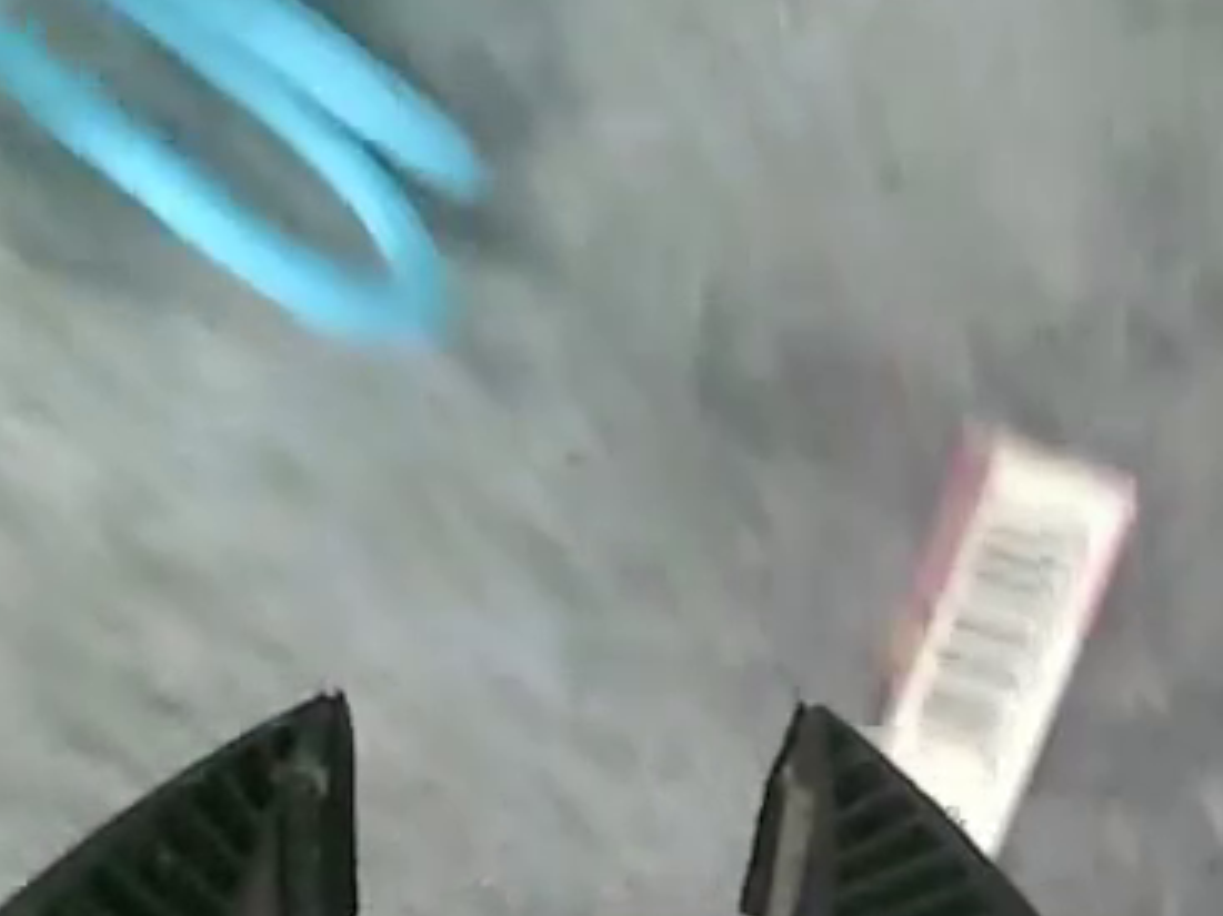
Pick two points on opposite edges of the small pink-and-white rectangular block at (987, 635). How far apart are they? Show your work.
Physical size: about 2.0 cm
Opposite edges: (907, 604), (1071, 669)
Size in the image = sqrt((1071 - 907)^2 + (669 - 604)^2) = 176 px
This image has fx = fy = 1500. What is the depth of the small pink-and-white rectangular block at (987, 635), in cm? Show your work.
Distance = focal length * physical size / size in the image = 1500 * 2.0 / 176 = 17.0 cm
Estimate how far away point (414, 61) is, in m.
0.16
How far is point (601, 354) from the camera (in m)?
0.17
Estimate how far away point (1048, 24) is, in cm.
16.0
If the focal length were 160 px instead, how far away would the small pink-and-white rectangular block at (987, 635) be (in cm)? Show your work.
Distance = focal length * physical size / size in the image = 160 * 2.0 / 176 = 1.8 cm
